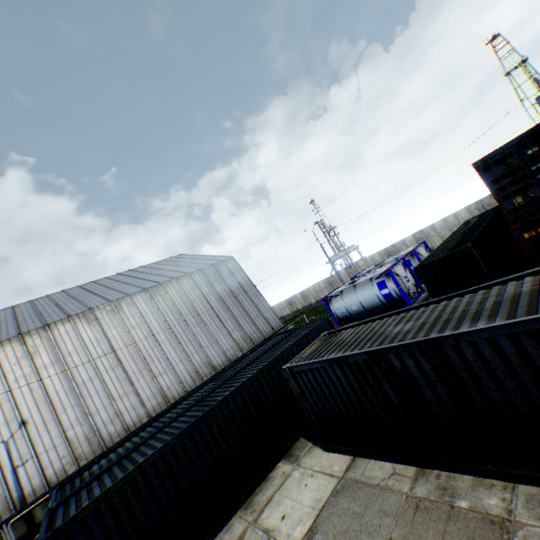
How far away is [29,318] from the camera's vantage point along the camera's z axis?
22281 millimetres

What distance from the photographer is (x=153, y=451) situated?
7953 millimetres

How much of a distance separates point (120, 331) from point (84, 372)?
3.56 metres

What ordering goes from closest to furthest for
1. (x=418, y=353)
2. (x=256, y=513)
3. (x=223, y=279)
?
(x=418, y=353)
(x=256, y=513)
(x=223, y=279)

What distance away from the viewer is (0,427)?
51.8 feet

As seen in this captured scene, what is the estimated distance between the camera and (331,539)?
5979mm

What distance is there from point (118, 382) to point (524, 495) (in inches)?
851

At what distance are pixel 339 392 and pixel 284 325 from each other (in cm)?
2097

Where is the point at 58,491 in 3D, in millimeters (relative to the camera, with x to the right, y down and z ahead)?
(-7708, 8061, 9933)

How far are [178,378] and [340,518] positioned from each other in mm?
17441

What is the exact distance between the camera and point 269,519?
24.4ft

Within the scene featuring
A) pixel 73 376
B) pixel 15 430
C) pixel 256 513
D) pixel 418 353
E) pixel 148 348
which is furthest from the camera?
pixel 148 348

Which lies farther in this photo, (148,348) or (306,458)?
(148,348)

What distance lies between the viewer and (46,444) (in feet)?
53.1

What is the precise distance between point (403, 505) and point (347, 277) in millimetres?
37016

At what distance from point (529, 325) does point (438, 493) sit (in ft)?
13.4

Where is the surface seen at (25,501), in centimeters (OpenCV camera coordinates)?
(-1311, 1244, 1465)

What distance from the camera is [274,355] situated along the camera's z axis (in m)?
12.4

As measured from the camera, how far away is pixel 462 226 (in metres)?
20.1

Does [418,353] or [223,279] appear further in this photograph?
[223,279]

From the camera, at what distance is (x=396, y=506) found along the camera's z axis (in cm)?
591

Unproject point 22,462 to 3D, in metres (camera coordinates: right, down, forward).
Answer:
(-13.98, 10.87, 15.40)

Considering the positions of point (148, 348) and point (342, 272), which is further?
point (342, 272)
